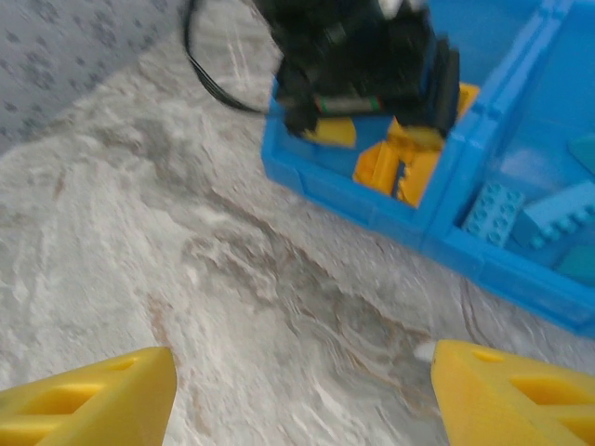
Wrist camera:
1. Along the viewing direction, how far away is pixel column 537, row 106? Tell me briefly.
The depth of pixel column 537, row 106 is 14.1 in.
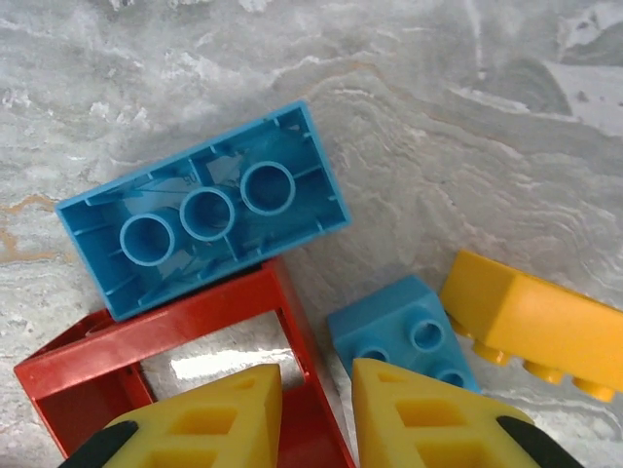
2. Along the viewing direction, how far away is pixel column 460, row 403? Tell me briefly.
The depth of pixel column 460, row 403 is 2.7 in.
